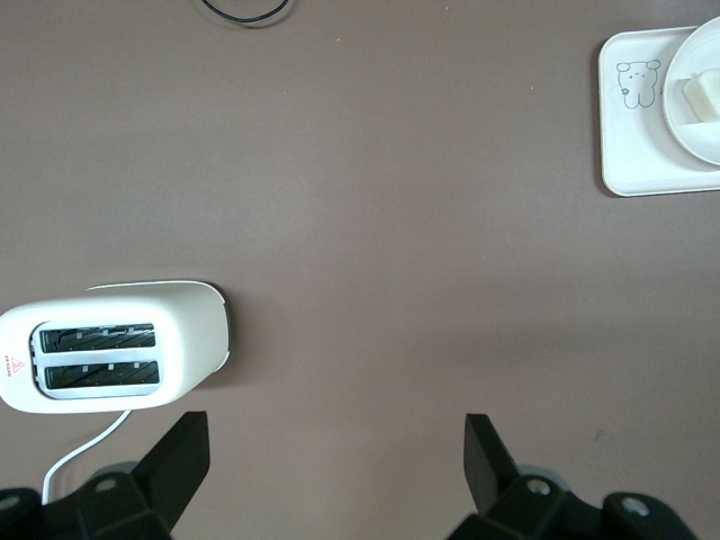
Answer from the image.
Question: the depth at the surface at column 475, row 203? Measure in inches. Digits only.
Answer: 24.3

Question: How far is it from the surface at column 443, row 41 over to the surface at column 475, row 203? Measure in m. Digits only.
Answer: 0.229

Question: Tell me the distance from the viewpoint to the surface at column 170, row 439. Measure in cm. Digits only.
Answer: 12.9

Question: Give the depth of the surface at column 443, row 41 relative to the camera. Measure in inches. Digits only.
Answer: 23.7

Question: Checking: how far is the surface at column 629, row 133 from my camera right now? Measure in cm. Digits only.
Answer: 60.5

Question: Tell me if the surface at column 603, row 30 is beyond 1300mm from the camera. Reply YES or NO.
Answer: NO

